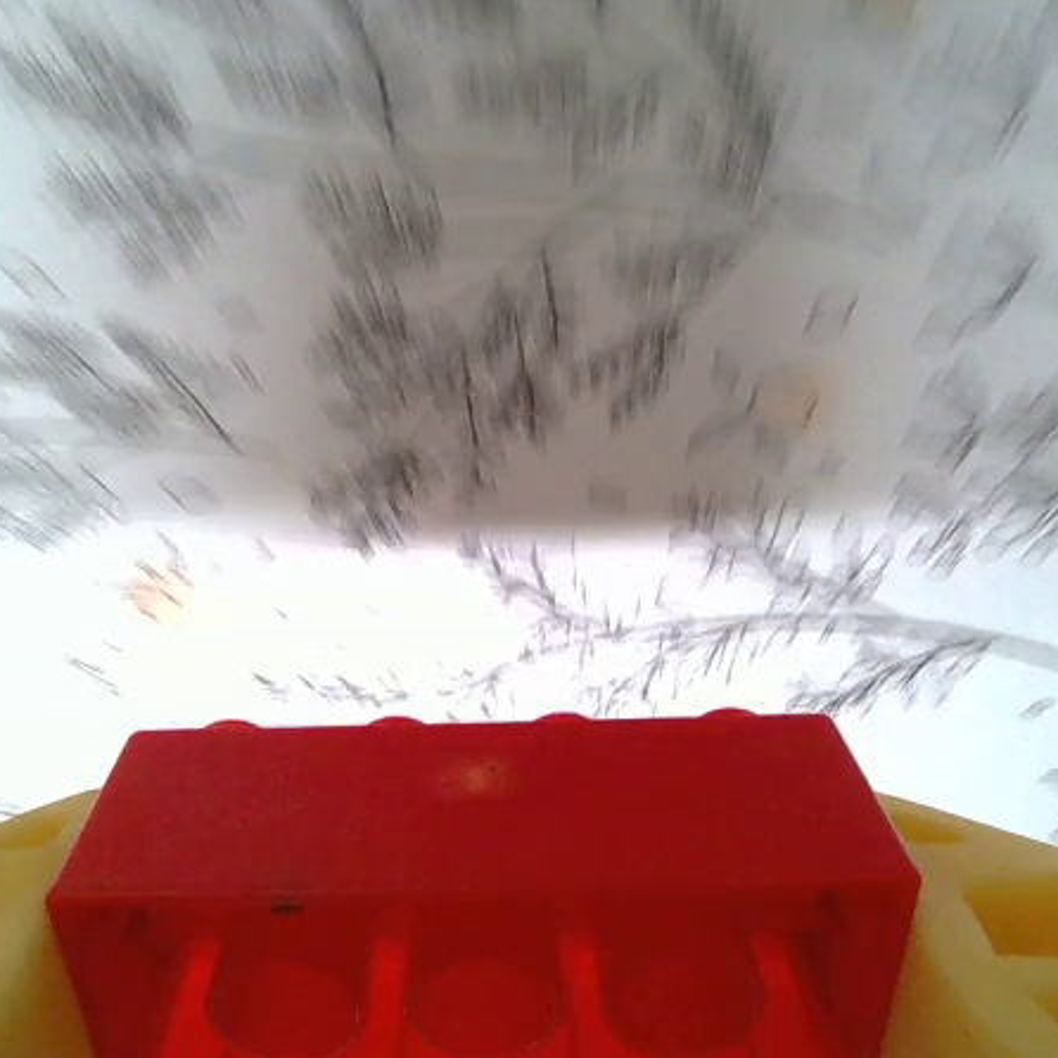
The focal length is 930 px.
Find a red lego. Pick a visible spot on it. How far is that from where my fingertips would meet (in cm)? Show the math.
Where the fingertips would meet: pixel (479, 843), depth: about 9.3 cm
Red lego: pixel (558, 888), depth: about 6.3 cm
Ahead = object depth - fingertip depth = 6.3 - 9.3 = -3.0 cm
Right of the fingertips: about 0.5 cm
Down from the fingertips: about -0.8 cm
Total distance = sqrt(ahead^2 + right^2 + down^2) = sqrt((-3.0)^2 + 0.5^2 + (-0.8)^2) = 3.1 cm
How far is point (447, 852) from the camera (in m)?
0.066
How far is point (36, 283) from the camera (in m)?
0.128
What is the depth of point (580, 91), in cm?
12.1
